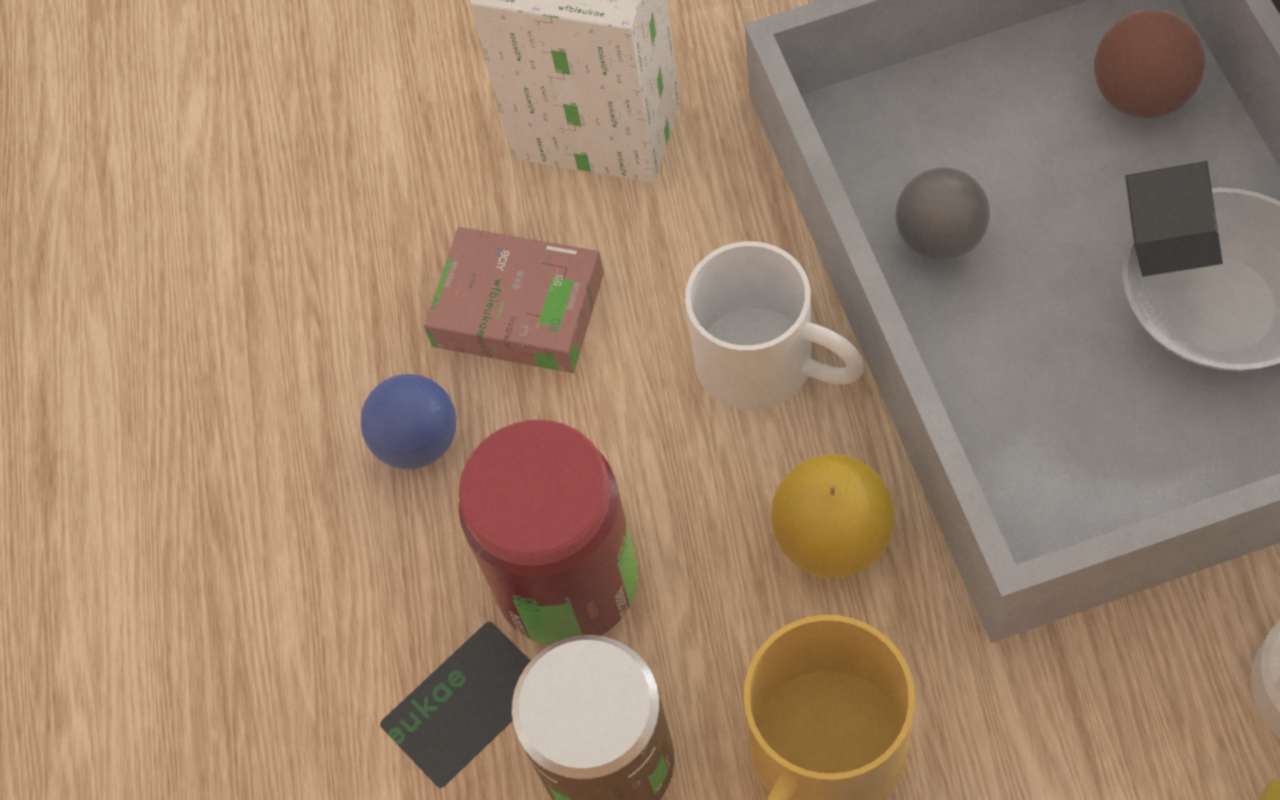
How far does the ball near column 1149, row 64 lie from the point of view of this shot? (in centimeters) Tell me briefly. Around 110.5cm.
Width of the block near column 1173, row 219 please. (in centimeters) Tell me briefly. 4.5cm, roughly.
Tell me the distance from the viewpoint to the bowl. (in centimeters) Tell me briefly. 109.2cm from the camera.
